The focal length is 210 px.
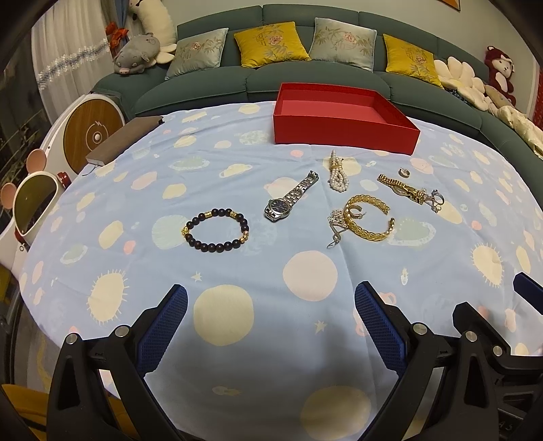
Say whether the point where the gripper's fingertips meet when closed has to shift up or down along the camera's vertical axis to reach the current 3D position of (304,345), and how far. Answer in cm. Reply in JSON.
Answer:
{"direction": "down", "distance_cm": 5.2}

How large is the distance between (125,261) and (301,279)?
0.615 ft

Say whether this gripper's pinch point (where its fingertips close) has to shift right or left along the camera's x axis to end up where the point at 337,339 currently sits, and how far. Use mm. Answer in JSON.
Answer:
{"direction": "right", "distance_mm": 49}

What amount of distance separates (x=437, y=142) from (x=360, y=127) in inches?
9.49

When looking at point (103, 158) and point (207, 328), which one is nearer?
point (207, 328)

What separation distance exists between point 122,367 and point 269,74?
1.10 metres

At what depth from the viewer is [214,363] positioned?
130mm

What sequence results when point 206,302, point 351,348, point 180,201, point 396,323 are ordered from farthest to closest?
point 180,201 → point 206,302 → point 351,348 → point 396,323

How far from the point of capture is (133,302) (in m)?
0.16

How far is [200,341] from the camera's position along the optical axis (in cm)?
14.1

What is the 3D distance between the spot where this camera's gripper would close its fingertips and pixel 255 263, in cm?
5.6

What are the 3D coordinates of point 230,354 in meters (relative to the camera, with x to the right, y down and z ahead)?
(-0.032, 0.094, 0.135)

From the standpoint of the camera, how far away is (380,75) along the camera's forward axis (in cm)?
83.6

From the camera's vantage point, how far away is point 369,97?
41.0cm

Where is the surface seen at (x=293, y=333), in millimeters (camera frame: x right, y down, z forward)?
(16, 79, 143)

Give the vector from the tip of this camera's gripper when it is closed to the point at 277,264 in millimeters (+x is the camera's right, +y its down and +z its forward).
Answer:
(5, -3, 52)

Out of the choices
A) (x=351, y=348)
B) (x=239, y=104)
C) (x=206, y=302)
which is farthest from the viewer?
(x=239, y=104)

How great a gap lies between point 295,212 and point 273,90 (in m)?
0.86

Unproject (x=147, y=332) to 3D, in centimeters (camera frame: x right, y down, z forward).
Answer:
(-5.0, 4.2, 6.6)

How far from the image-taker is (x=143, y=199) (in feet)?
0.82

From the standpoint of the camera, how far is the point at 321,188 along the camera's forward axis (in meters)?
0.24

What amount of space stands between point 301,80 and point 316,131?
0.74 metres

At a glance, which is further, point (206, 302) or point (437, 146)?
point (437, 146)

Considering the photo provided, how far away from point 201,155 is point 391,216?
0.28 metres

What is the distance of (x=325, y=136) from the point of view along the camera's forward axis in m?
0.29

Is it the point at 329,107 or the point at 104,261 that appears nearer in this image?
the point at 104,261

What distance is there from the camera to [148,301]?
0.531 feet
